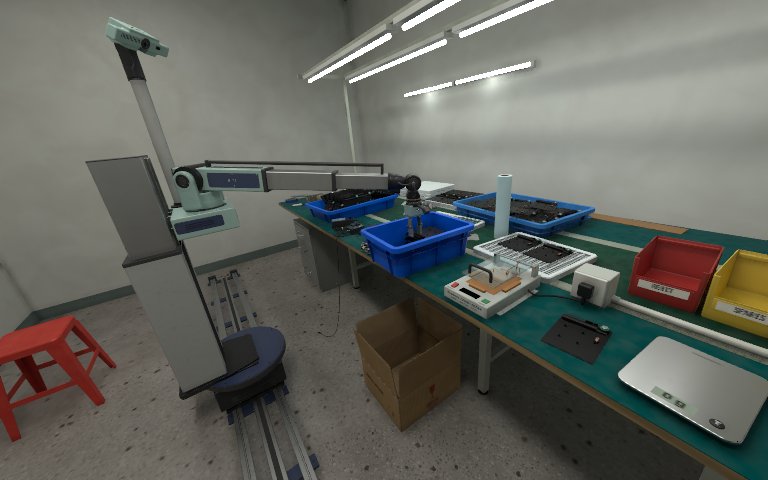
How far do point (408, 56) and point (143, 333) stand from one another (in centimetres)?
281.2

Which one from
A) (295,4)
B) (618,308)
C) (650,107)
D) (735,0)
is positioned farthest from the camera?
(295,4)

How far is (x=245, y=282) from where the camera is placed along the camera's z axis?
2.81m

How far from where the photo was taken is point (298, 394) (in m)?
1.52

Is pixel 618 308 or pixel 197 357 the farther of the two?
pixel 197 357

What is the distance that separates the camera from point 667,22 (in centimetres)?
126.8

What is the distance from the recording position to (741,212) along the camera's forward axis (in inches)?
48.81

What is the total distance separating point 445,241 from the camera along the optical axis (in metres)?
1.13

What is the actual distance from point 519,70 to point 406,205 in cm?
137.4

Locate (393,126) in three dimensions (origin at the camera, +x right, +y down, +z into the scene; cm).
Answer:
(10.5, -125.4, 310.1)

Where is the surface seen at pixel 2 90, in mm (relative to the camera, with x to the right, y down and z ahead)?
(-2801, -1098, 2060)

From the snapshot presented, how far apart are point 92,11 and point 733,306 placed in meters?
4.00

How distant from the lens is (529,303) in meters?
0.86

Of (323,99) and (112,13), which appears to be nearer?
(112,13)

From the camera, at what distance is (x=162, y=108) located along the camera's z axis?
256.7 centimetres

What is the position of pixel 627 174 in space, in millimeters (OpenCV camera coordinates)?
(1329, -358, 1532)

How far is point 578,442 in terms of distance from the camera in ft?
3.85

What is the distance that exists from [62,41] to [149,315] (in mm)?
2594

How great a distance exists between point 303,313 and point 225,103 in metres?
2.25

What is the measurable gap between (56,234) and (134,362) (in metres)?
1.52

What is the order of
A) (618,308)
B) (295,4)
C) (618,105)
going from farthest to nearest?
1. (295,4)
2. (618,105)
3. (618,308)

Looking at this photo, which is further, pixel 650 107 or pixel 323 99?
pixel 323 99

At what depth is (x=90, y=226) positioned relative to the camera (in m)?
2.50
